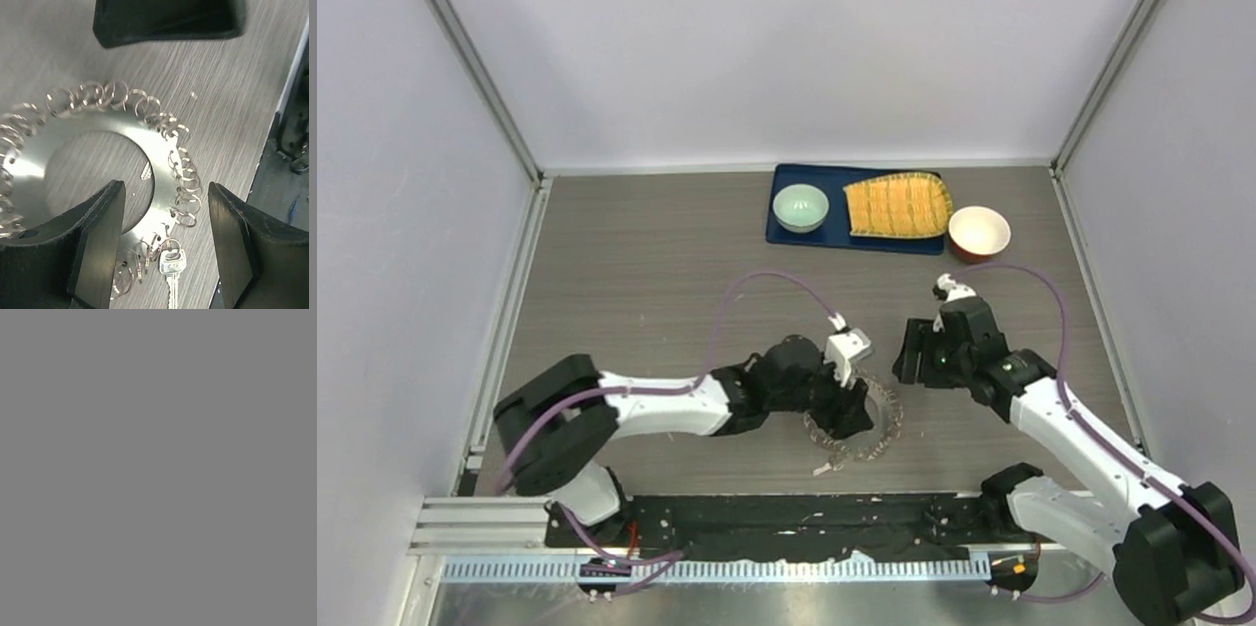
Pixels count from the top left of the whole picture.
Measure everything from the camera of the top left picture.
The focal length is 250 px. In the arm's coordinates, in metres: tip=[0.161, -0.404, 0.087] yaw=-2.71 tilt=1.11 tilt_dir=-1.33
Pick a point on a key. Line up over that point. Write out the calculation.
Key: at (172, 265)
Spot straight below the gripper: (137, 192)
Error right in the image ≈ 0.033 m
Error up in the image ≈ -0.062 m
Image right, in the arm's axes = (cos(yaw), sin(yaw)) = (cos(-2.71), sin(-2.71)) = (-0.908, -0.418)
Image up, in the arm's axes = (-sin(yaw), cos(yaw)) = (0.418, -0.908)
Move = error right × image right + error up × image up = 0.033 × (-0.908, -0.418) + (-0.062) × (0.418, -0.908) = (-0.056, 0.043) m
Target = tip + move = (0.161, -0.404) + (-0.056, 0.043) = (0.105, -0.361) m
Length of the move = √((-0.056)² + 0.043²) = 0.071 m
Lined up before the move (within 0.02 m)? 0.071 ≥ 0.02, so no
